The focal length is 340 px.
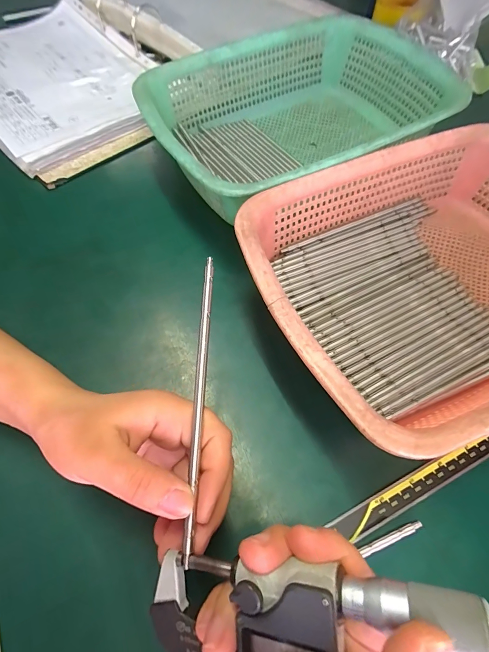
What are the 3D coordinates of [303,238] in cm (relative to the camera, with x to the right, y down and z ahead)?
(5.6, -8.2, 31.9)

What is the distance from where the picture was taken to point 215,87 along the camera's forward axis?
397mm

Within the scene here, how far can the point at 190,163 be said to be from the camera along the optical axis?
0.286 metres

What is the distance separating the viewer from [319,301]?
291 mm

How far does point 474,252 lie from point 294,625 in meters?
0.341

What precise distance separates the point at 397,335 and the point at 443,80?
0.272 meters

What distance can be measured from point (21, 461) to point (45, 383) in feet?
0.232

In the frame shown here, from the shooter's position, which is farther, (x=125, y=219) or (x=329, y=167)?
(x=125, y=219)

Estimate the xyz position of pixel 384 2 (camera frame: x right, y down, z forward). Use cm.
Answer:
(21.5, -49.4, 51.9)

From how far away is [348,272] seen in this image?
12.08 inches

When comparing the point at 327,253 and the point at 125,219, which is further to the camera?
the point at 125,219

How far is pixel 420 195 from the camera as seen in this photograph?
0.344 meters

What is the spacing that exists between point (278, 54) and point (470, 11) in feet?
0.916

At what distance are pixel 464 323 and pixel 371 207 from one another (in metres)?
0.136

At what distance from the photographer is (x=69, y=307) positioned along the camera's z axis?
302mm

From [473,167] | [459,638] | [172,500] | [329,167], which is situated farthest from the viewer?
[473,167]

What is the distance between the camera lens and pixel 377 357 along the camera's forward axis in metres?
0.262

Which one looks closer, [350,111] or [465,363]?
[465,363]

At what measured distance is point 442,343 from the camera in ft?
0.884

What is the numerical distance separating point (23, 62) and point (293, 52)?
0.359 m

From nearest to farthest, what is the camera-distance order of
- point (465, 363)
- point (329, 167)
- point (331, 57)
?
point (465, 363) → point (329, 167) → point (331, 57)

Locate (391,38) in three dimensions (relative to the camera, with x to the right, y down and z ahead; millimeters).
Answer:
(163, -317, 375)

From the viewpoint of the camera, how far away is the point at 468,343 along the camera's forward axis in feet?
0.884
